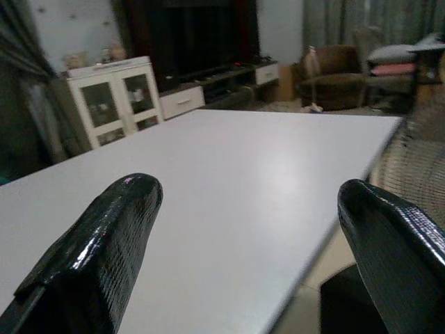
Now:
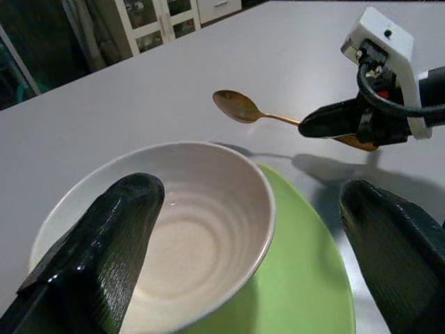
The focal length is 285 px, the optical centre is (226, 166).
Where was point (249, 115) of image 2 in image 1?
hidden
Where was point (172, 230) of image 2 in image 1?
out of view
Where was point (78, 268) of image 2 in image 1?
on the gripper
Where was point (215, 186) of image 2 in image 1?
out of view
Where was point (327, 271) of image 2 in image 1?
out of view
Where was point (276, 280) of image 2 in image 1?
out of view
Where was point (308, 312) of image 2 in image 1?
out of view
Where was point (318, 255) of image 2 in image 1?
out of view
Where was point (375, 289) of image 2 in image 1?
on the gripper
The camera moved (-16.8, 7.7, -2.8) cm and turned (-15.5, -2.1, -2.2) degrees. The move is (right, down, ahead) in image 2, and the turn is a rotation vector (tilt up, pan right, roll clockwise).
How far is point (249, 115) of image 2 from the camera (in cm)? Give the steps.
Match in image 1: hidden, so can't triangulate
Estimated depth ≈ 33.5 cm
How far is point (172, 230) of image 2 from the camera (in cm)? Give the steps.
Match in image 1: out of view, so can't triangulate
Estimated depth ≈ 23.3 cm
